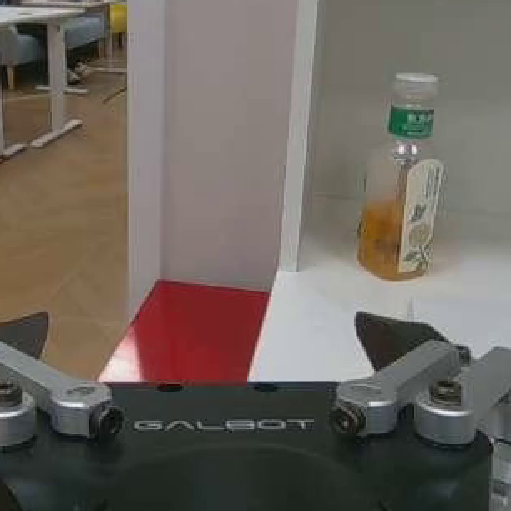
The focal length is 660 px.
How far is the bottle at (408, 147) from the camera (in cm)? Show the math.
Real size ~ 20.1 cm
Opposite edges: (388, 277), (420, 74)
Size in the image = sqrt((420 - 388)**2 + (277 - 74)**2) = 206 px
Depth = focal length * real size / size in the image = 660 * 20.1 / 206 = 64.4 cm
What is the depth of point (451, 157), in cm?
82.4
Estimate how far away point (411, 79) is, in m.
0.612
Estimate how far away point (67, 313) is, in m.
2.011
